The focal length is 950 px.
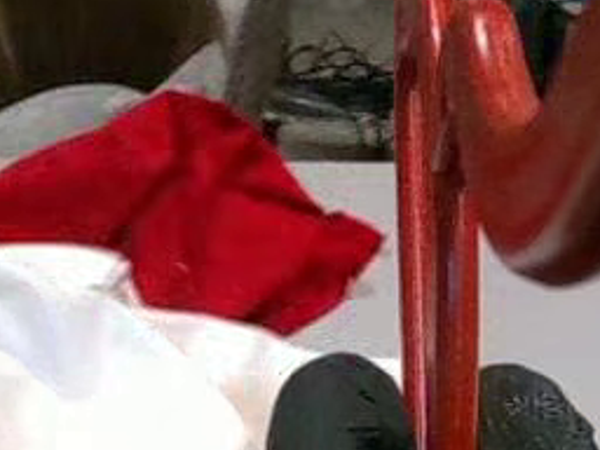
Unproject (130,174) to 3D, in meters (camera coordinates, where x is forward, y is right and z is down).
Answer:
(0.492, -0.085, -0.024)

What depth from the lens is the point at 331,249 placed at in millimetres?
549

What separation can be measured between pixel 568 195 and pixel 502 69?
0.055 feet

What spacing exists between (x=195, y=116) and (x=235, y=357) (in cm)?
22.4

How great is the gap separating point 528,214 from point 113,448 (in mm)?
278

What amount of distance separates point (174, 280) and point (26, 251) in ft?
0.339

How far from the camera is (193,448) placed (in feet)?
1.063

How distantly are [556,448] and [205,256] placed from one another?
1.444ft

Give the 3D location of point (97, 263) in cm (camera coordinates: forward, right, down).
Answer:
(39.8, -8.3, 1.7)

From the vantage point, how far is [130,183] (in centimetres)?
48.9

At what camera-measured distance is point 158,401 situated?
0.338m

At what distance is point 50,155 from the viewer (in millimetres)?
485

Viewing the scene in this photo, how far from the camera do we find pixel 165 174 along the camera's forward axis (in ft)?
1.686

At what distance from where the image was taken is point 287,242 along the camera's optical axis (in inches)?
21.10

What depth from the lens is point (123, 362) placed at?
0.348 m

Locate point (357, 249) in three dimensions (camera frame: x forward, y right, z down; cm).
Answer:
(56.7, 3.5, 1.5)

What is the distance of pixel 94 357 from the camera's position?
34.4 centimetres
